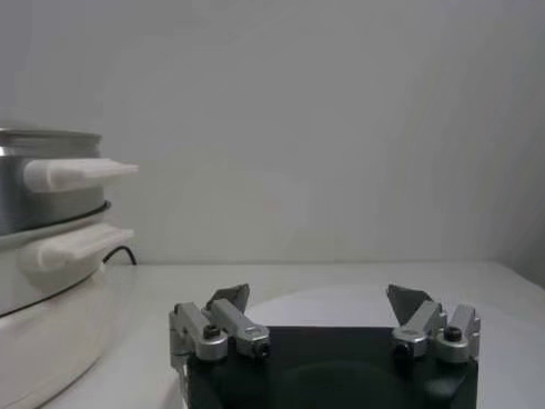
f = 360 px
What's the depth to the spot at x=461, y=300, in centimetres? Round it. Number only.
47

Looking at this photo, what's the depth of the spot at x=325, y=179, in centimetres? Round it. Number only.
61

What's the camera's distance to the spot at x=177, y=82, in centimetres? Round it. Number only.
62

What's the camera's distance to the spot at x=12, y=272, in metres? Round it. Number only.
0.28

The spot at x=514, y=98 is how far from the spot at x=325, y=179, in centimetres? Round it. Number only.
33

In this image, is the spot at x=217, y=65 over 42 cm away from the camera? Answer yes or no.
Yes.

